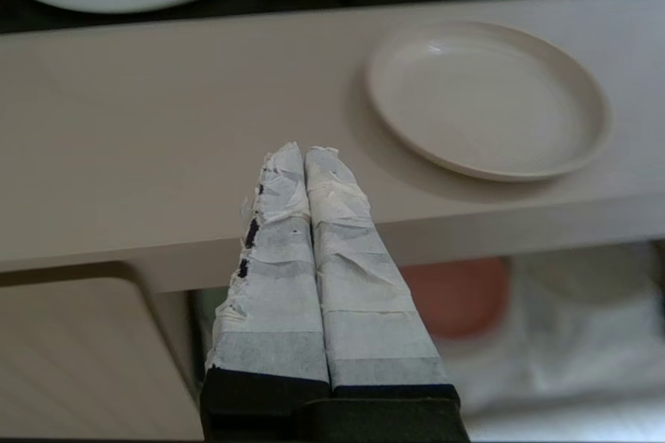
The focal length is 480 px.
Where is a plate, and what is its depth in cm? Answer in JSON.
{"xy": [488, 100], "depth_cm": 42.1}
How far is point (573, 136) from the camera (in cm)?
39.4
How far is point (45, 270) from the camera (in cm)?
33.6
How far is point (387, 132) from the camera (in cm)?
39.8
